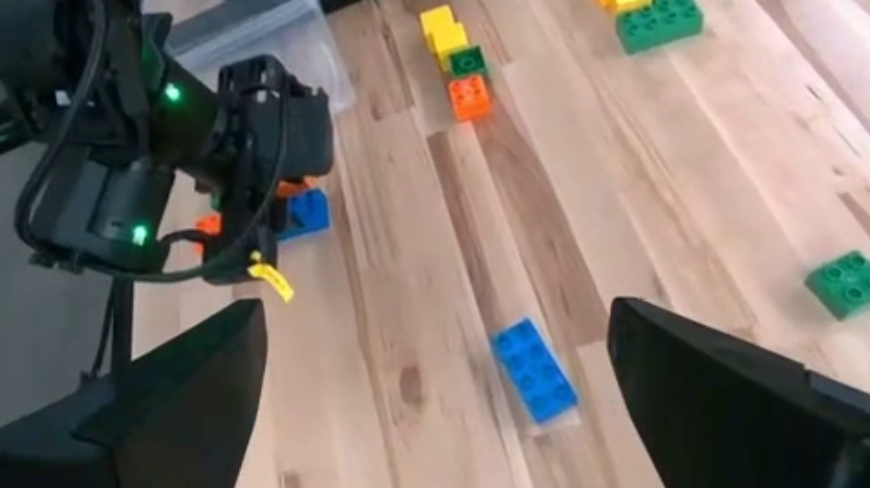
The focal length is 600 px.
Input: How much distance separates the camera from the small blue block at (x=545, y=390)?
Output: roughly 15.7 inches
Input: How far away along the pointing direction is the green block at (x=848, y=284) from the gripper fingertips?
Output: roughly 9.4 inches
Input: which way in the cam pic up or down so the jaws face the small blue block at (x=545, y=390)
Output: down
Input: Does the small blue block at (x=545, y=390) sit on the left-hand side of the gripper in this picture? Return a boolean.
Output: false
Input: Say whether the arm needs to shift left or right to align with the green block at (x=848, y=284).
Output: right
